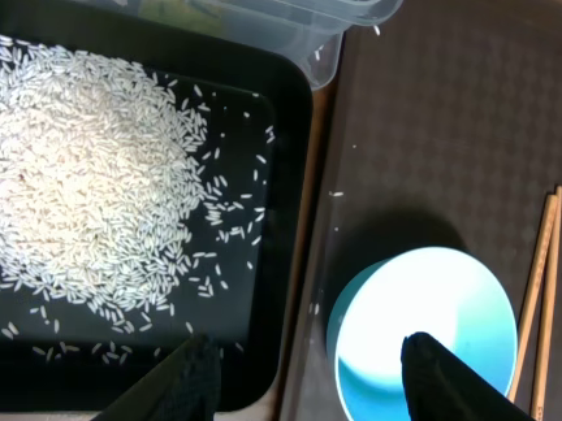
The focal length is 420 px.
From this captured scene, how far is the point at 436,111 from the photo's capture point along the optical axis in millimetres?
293

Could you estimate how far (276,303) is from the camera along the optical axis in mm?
243

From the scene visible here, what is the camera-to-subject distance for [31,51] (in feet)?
0.76

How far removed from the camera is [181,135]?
249 millimetres

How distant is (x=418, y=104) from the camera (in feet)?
0.95

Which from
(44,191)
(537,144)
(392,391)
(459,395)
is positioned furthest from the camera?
(537,144)

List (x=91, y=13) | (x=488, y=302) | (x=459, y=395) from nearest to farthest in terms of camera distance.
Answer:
(x=459, y=395)
(x=91, y=13)
(x=488, y=302)

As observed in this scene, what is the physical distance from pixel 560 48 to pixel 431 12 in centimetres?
12.3

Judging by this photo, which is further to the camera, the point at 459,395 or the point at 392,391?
the point at 392,391

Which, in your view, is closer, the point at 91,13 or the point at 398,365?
the point at 91,13

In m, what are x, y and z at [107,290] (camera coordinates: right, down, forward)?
(-0.095, 0.044, 0.238)

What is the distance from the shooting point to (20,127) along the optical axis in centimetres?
22.8

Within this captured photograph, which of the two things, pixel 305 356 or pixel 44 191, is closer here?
pixel 44 191

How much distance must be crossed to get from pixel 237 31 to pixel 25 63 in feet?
0.38

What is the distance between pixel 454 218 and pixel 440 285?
0.171 feet

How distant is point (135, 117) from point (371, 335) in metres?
0.20

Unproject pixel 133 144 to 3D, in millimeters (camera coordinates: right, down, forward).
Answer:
(-82, -37, 241)

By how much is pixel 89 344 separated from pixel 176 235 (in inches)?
2.92

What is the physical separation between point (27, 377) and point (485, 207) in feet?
1.00

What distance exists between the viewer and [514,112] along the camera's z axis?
311 millimetres

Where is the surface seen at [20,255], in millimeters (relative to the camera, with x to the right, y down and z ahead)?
(-135, 23, 228)

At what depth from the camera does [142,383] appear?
0.230 feet

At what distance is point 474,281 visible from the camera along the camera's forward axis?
0.26 m
